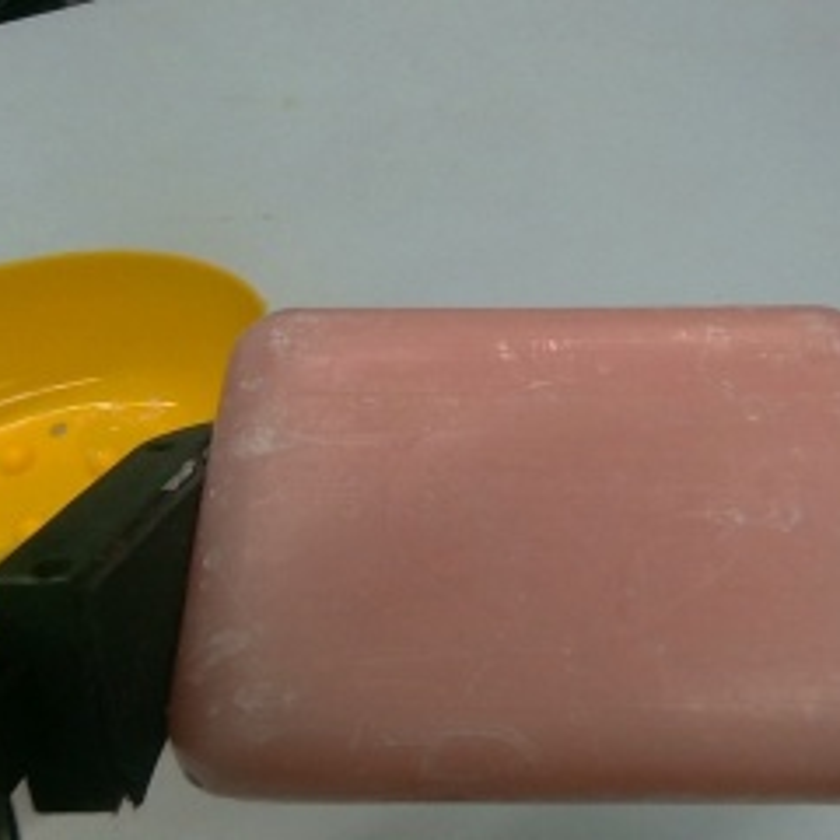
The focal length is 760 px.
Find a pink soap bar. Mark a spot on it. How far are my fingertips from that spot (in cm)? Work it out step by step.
Where the fingertips would meet: pixel (537, 470), depth ≈ 11.4 cm
Pink soap bar: pixel (572, 586), depth ≈ 7.0 cm
Ahead = object depth - fingertip depth = 7.0 - 11.4 = -4.4 cm
Right of the fingertips ≈ 0.0 cm
Down from the fingertips ≈ 0.8 cm
Distance = sqrt(ahead^2 + right^2 + down^2) = sqrt((-4.4)^2 + 0.0^2 + 0.8^2) = 4.5 cm
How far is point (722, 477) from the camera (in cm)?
7.5
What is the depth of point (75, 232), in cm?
25.8
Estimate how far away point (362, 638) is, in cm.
6.9
